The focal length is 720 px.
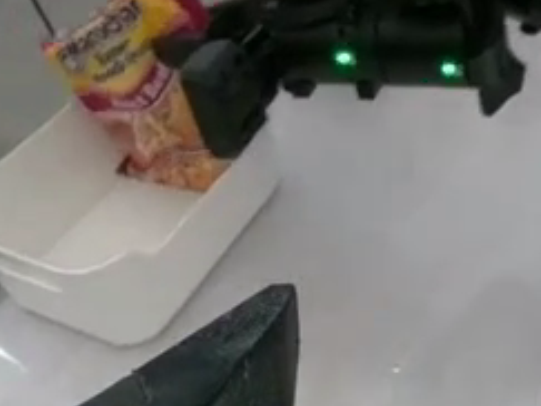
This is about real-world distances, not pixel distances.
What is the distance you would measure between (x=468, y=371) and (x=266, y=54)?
211mm

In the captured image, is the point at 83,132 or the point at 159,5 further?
the point at 83,132

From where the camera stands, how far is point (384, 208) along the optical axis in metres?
0.514

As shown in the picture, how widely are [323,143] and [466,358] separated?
0.762ft

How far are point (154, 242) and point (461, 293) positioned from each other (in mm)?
222

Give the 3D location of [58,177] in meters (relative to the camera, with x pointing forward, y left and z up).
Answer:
(0.548, 0.147, 0.018)

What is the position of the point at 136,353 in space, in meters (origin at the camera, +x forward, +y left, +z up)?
(0.471, 0.081, -0.094)

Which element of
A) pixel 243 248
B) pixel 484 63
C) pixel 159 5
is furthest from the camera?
pixel 243 248

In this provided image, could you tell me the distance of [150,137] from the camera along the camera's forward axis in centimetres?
53.3

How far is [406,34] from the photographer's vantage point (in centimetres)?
36.2

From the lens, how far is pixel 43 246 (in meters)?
0.544

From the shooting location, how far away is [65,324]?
1.601ft

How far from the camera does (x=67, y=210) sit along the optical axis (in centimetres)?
55.8

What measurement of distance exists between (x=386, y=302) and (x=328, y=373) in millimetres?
61

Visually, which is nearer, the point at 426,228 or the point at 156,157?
the point at 426,228

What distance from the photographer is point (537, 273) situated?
0.440 meters

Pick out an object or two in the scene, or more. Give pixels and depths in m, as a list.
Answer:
- bin (103, 235): 0.547 m

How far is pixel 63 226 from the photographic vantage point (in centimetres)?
55.5
